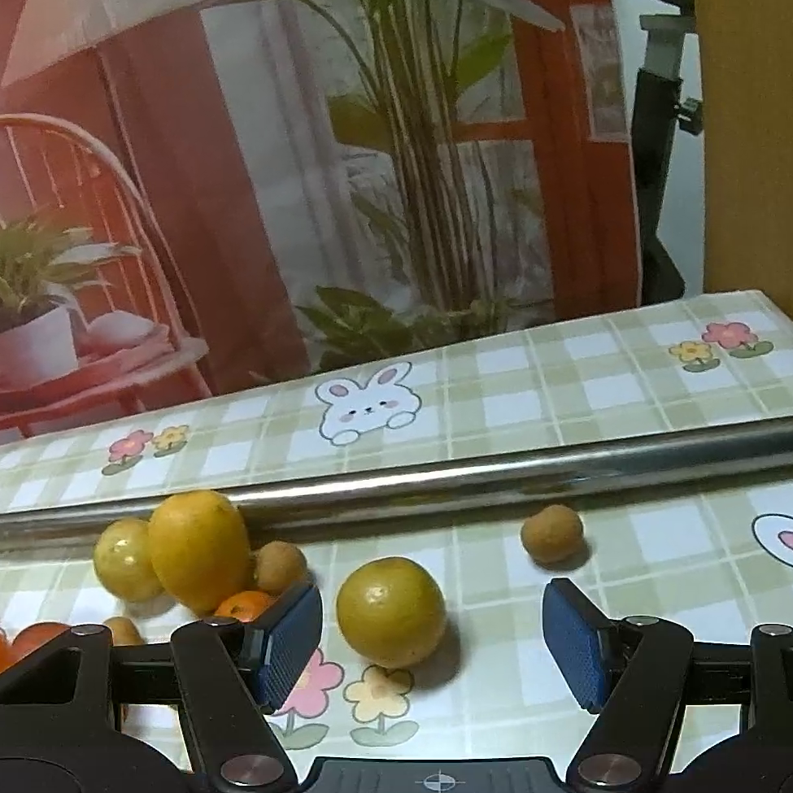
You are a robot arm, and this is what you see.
how wide the small brown longan near (552, 536) is?
A) 3.0 cm
B) 1.5 cm
Answer:
A
Need depth of the long metal rod near (562, 473) from the camera.
A) 16.7 cm
B) 99.7 cm
C) 55.0 cm
D) 30.3 cm
Answer:
D
What's the z-distance of the small brown longan near (552, 536) from the camera?
A) 13.2 cm
B) 27.8 cm
C) 58.4 cm
Answer:
B
Can you measure the green-yellow round fruit near (124, 569) to the long metal rod near (562, 473)?
A) 11.1 cm
B) 24.3 cm
Answer:
B
